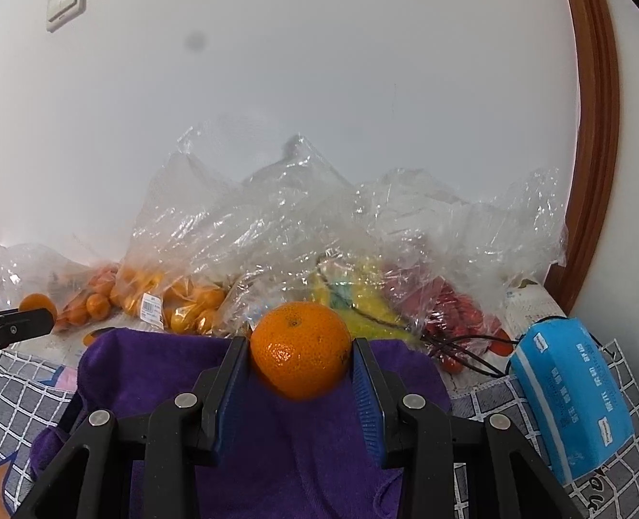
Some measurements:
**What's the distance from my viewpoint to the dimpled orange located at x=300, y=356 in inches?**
4.0 inches.

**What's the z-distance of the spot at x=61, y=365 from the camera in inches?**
10.3 inches.

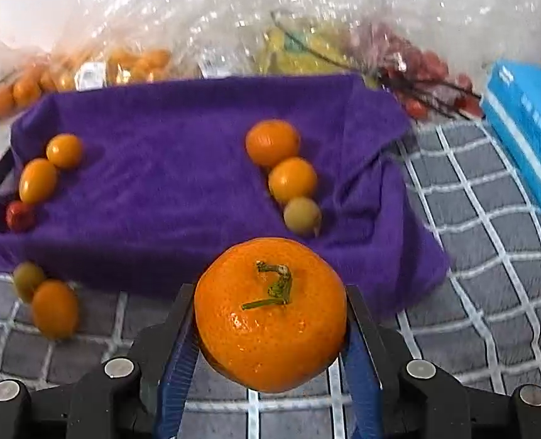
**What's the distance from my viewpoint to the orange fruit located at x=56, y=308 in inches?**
7.8 inches.

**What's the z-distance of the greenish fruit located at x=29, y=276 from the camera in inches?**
8.6 inches.

